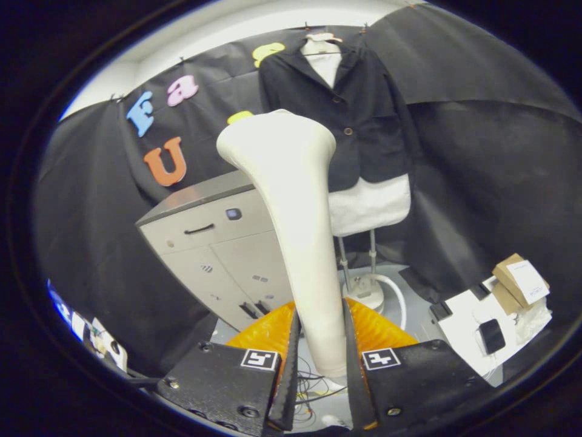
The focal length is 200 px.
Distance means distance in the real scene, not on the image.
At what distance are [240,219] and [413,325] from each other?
1.129 metres

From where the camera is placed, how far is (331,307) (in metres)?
0.108

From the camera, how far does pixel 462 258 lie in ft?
2.267

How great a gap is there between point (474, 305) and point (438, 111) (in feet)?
2.790

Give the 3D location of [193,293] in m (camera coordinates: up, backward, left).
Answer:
(-0.356, -0.703, 0.438)

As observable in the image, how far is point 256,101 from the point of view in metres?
0.836

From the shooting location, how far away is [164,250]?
0.597 m

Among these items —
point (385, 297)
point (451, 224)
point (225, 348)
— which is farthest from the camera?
point (385, 297)

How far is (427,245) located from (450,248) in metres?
0.172

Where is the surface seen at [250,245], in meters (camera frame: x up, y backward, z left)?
(-0.094, -0.591, 0.128)

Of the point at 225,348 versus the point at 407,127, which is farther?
the point at 407,127

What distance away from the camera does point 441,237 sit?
31.87 inches

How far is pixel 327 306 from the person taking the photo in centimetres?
10.8

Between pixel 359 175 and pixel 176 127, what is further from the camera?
pixel 176 127

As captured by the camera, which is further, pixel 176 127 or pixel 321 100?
pixel 176 127

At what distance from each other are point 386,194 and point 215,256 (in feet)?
2.009

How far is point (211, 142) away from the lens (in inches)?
37.57

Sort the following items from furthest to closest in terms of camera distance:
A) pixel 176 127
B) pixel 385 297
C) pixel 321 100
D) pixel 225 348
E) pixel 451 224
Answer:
pixel 385 297
pixel 176 127
pixel 451 224
pixel 321 100
pixel 225 348

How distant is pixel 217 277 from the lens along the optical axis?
0.654 metres

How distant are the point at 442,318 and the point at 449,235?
644mm

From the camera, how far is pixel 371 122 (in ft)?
1.612

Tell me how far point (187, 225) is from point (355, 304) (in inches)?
22.42

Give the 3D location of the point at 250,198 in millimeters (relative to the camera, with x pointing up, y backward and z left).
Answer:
(62, -516, 111)
